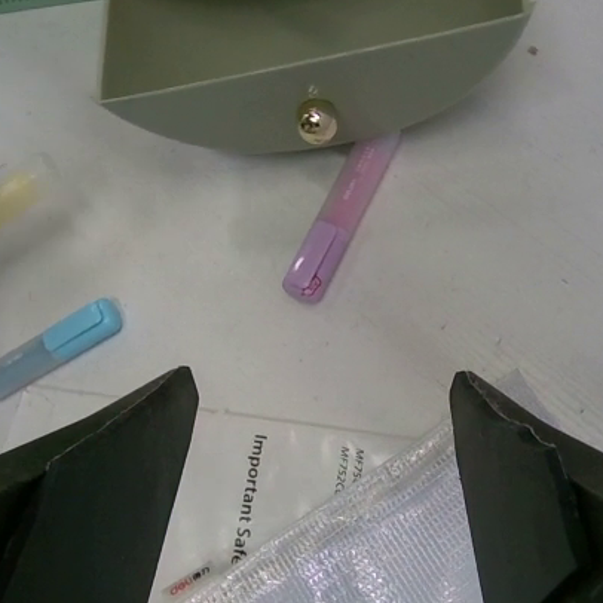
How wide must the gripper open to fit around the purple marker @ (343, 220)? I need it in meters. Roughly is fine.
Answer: Approximately 0.02 meters
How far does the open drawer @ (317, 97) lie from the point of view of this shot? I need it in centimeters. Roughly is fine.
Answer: Approximately 29 centimeters
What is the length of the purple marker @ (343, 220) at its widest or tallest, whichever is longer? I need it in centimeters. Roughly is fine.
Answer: Approximately 11 centimeters
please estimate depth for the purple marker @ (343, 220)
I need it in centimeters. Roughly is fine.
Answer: Approximately 33 centimeters
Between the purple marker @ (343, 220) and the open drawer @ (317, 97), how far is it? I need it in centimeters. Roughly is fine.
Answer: Approximately 7 centimeters
